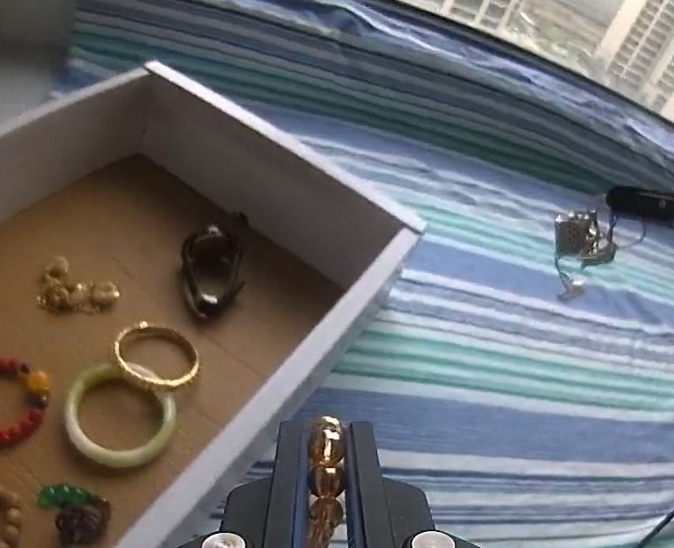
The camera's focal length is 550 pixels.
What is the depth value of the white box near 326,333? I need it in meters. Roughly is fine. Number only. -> 0.34
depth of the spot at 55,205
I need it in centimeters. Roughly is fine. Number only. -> 46
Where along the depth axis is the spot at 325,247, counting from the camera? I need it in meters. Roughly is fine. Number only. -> 0.50
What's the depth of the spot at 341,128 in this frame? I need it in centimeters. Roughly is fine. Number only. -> 72
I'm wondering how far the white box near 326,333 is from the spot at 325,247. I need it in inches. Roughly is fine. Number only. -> 7
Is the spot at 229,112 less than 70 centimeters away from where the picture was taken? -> Yep.
